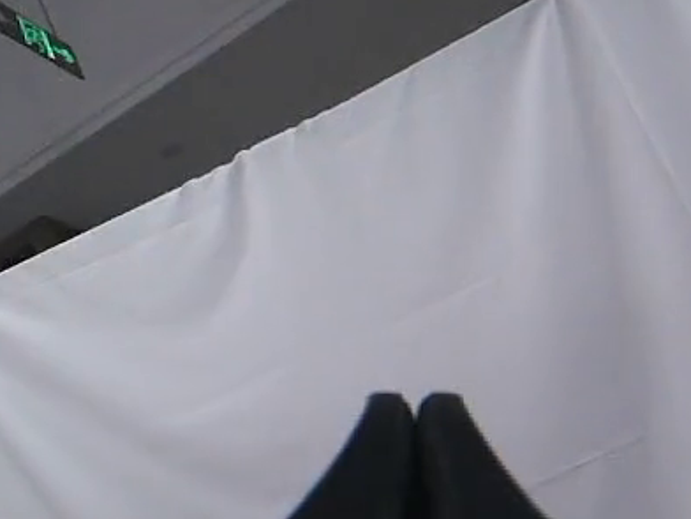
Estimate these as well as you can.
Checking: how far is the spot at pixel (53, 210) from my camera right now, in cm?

Roughly 410.4 cm.

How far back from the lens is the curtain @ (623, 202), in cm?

Its depth is about 64.0 cm.

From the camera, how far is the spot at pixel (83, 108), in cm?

It's about 385.6 cm away.

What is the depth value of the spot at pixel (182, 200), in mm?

Depth: 824 mm.

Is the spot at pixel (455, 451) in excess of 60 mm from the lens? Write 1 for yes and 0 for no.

1

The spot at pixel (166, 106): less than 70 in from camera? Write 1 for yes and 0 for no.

0

